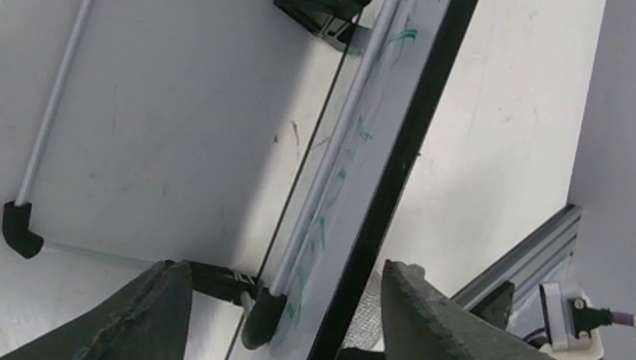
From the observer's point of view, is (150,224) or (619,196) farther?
(619,196)

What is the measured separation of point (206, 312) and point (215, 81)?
134 millimetres

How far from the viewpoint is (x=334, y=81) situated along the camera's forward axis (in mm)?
360

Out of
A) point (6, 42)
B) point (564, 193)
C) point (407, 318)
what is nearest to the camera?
point (407, 318)

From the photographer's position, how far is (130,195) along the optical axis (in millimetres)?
281

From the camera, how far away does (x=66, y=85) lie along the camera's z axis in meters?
0.243

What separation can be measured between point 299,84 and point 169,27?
9.5 cm

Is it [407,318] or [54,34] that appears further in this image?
[54,34]

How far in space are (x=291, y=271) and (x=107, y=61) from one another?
123 millimetres

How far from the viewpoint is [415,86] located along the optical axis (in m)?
0.134

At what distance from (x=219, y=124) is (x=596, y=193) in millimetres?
614

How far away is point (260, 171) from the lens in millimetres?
342

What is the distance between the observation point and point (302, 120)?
35.5cm

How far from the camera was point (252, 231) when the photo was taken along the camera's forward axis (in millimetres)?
352

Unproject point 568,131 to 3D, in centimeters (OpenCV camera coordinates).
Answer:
(27.7, -5.4, 68.5)

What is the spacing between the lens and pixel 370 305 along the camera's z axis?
0.474m

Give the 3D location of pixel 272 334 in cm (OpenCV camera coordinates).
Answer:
(-1.6, 5.2, 20.2)

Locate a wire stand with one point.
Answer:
[61, 96]
